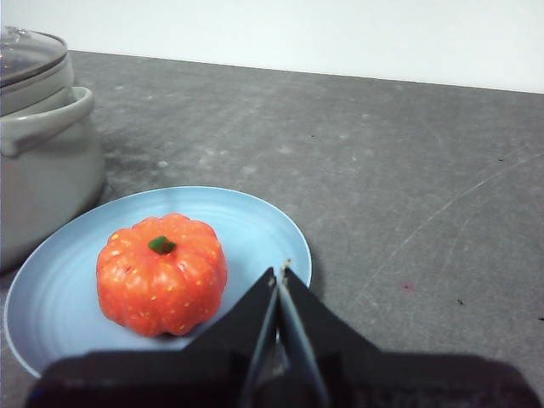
**I'm curious how wide the pumpkin is.**
3.0in, roughly.

**I need to know which of the lid and the pumpkin is farther from the camera.**
The lid is farther.

**From this vantage point, how far off is the blue plate?**
Its depth is about 9.9in.

